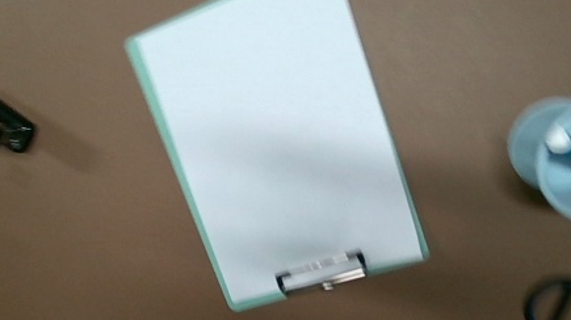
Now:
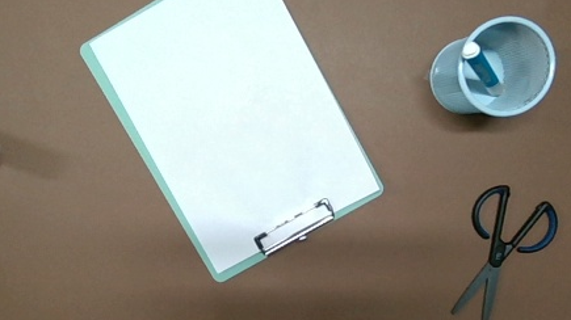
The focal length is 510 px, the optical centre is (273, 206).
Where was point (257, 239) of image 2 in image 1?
[280, 277]
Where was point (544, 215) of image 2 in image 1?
out of view
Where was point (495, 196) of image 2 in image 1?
[557, 290]
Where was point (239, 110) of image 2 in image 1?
[283, 137]
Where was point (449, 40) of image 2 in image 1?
[544, 98]
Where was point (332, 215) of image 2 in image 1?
[364, 273]
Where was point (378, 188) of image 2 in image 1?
[421, 253]
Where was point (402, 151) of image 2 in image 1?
[458, 216]
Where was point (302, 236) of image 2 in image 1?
[328, 286]
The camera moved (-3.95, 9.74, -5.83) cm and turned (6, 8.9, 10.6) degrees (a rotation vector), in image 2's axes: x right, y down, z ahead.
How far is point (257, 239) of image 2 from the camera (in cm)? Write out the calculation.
Same point in image 1: (280, 277)
Lens distortion: small
With the camera's turn undone = (280, 277) rotated by (-6, -8.9, -10.6) degrees = (218, 338)
Parallax in y = 338 - 239 = 99 px
Pixels from centre = 338 - 206 = 132 px
Depth = (focal length · move down - pixels from centre · move ahead) / parallax = (510 · 9.74 - 132 · (-5.83)) / 99 = (4967.4 - (-769.56)) / 99 = 5736.96 / 99 = 57.9 cm
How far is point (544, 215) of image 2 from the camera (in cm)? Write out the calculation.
Same point in image 1: out of view, so can't triangulate
Depth ≈ 57.4 cm
